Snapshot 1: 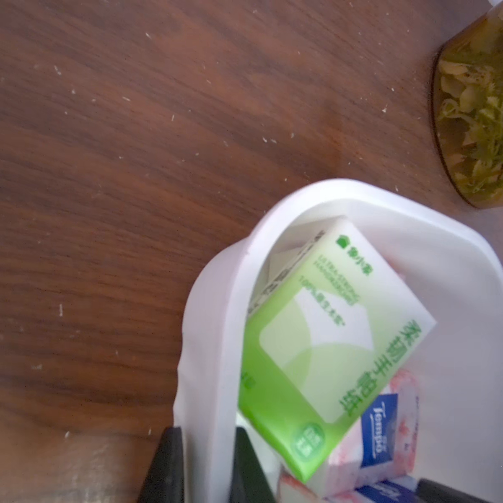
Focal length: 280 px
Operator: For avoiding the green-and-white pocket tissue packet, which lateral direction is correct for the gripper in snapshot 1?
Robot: left
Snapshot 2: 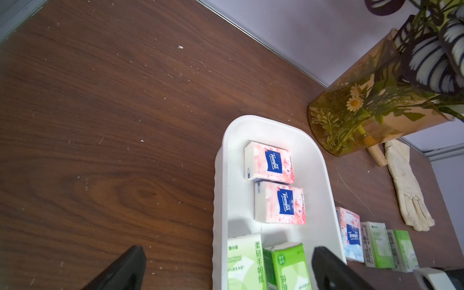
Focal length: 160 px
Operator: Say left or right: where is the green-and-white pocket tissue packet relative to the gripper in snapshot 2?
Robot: right
